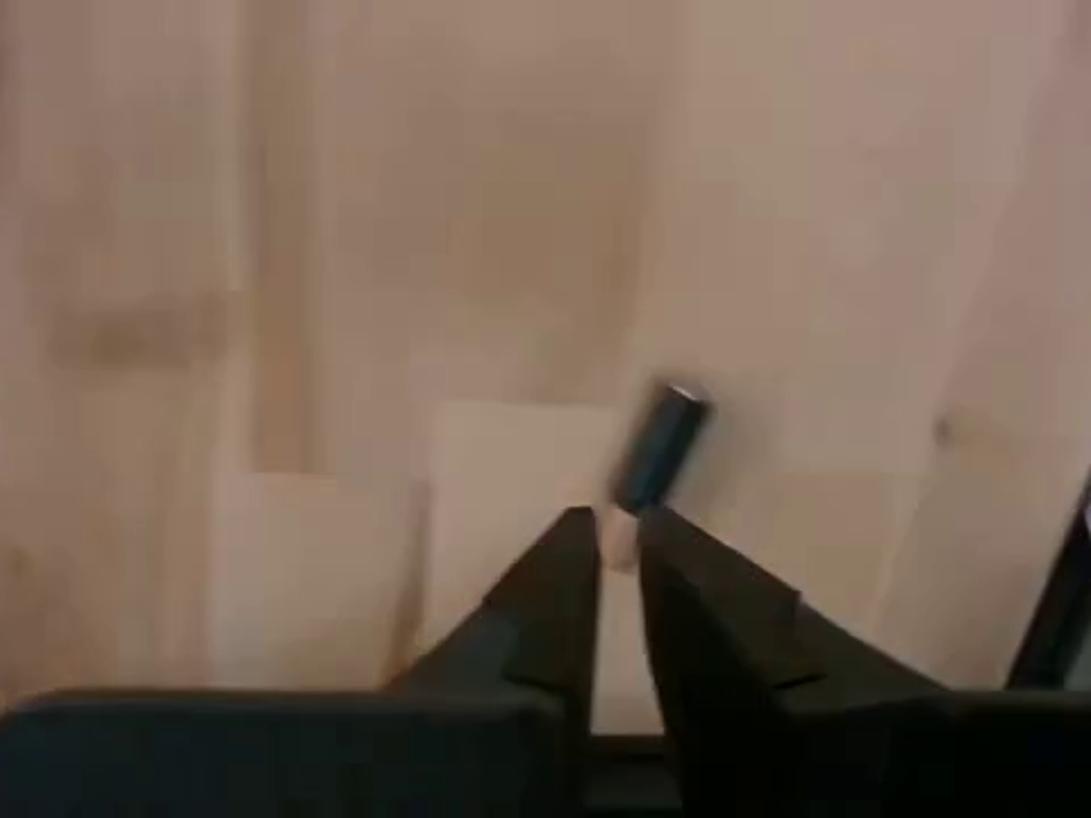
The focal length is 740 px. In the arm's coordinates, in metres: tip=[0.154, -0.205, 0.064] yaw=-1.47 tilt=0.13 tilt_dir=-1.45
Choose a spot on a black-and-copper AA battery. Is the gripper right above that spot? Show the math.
Black-and-copper AA battery: at (678, 410)
Spot straight below the gripper: (561, 386)
Gap right in the image ≈ 0.028 m
Gap up in the image ≈ -0.005 m
Image right, in the arm's axes = (cos(yaw), sin(yaw)) = (cos(-1.47), sin(-1.47)) = (0.101, -0.995)
Image up, in the arm's axes = (-sin(yaw), cos(yaw)) = (0.995, 0.101)
Move = gap right × image right + gap up × image up = 0.028 × (0.101, -0.995) + (-0.005) × (0.995, 0.101) = (-0.002, -0.028) m
Goal = tip + move = (0.154, -0.205) + (-0.002, -0.028) = (0.152, -0.233) m
Distance to move = √((-0.002)² + (-0.028)²) = 0.028 m
Lined up (within 0.02 m)? 0.028 ≥ 0.02, so no
